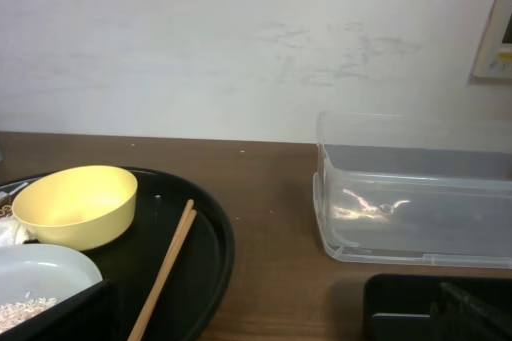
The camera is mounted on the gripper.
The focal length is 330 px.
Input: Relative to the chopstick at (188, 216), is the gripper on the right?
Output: yes
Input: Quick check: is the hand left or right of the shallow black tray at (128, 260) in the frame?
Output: right
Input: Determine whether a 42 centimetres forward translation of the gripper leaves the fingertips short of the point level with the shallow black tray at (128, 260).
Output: no
